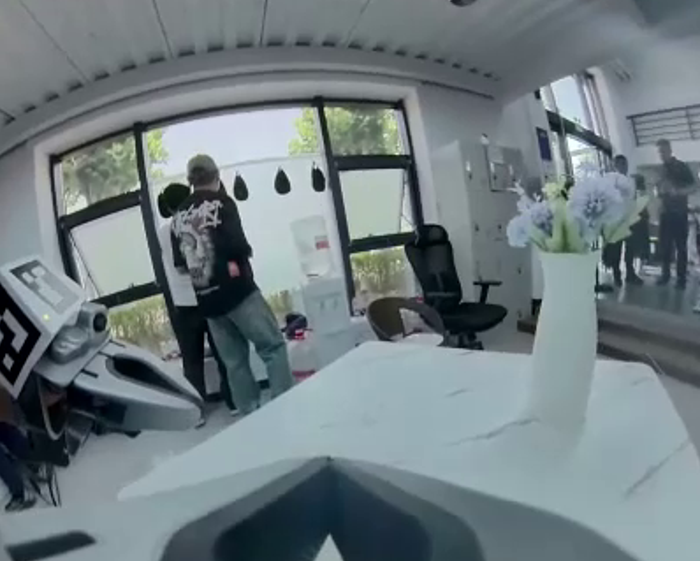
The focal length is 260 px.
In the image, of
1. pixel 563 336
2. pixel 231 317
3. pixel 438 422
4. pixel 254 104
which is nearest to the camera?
pixel 563 336

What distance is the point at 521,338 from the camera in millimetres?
2303

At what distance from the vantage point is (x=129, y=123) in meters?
1.806

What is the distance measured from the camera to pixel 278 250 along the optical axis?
248.0 cm

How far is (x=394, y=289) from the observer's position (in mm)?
2990

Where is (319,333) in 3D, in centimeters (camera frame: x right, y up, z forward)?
(-23.6, -40.0, 198.1)

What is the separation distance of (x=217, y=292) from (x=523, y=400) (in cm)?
146.9

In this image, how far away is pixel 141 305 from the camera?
6.605 feet

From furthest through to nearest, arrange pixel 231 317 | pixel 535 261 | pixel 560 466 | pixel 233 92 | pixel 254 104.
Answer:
pixel 535 261 → pixel 254 104 → pixel 233 92 → pixel 231 317 → pixel 560 466

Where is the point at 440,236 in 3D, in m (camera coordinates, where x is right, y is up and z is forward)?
(0.748, 0.376, 2.175)

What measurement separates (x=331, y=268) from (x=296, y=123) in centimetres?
154.0

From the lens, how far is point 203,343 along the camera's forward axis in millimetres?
1884

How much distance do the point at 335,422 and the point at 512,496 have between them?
0.279 meters

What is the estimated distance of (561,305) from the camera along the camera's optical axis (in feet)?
0.921

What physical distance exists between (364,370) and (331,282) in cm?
146.1

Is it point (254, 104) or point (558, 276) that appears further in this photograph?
point (254, 104)

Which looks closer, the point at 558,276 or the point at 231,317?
the point at 558,276

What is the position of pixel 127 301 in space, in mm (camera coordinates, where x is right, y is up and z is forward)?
(-2008, -116, 1961)

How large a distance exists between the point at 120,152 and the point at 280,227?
1688mm

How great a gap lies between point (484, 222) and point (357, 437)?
243.1cm

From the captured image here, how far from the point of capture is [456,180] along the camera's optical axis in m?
2.306

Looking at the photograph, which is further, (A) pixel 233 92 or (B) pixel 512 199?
(B) pixel 512 199

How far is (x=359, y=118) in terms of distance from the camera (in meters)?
2.675
